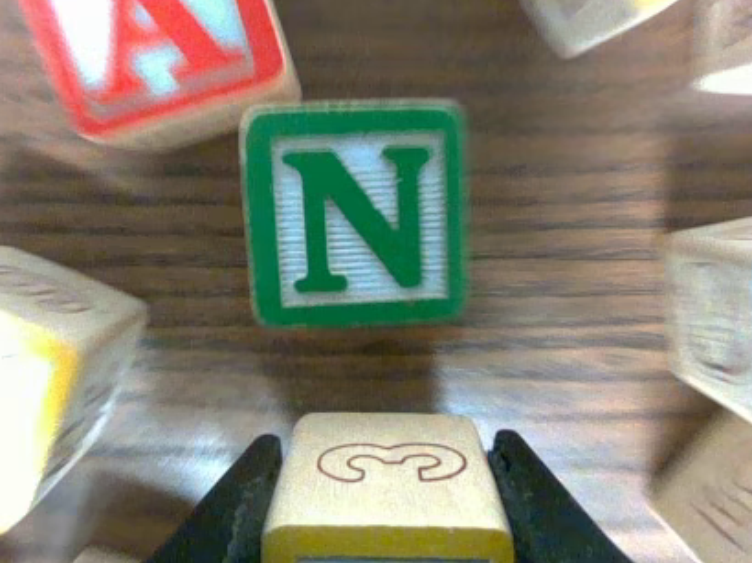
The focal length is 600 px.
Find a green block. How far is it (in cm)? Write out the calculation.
Location: (356, 195)
Opposite edges: (351, 104), (359, 325)
Apparent span = √((359 − 351)² + (325 − 104)²) = 221 px
Physical span ≈ 3.0 cm
Depth = focal length × physical span ÷ apparent span = 600 × 3.0 ÷ 221 = 8.1 cm
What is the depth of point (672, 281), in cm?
11.4
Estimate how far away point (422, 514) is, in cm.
6.9
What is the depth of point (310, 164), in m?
0.078
